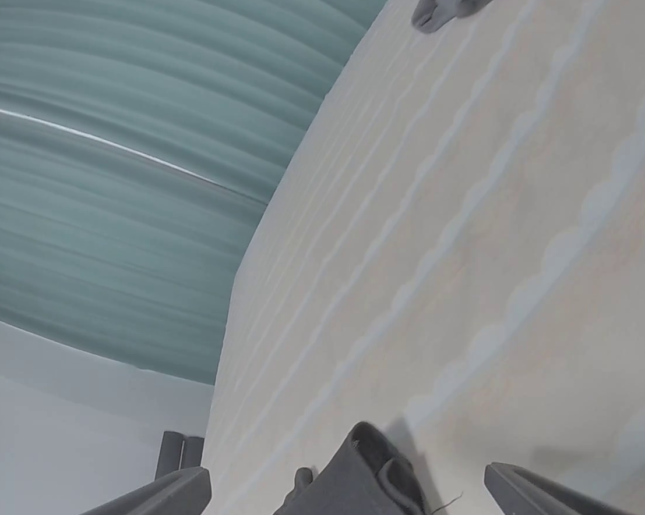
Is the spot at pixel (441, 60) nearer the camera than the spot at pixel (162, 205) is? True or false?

True.

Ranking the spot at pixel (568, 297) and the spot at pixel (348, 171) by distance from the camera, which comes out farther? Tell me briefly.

The spot at pixel (348, 171) lies farther out.

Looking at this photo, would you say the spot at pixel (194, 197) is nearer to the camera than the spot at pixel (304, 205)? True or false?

False.

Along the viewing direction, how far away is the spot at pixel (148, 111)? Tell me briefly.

134.1 cm from the camera.

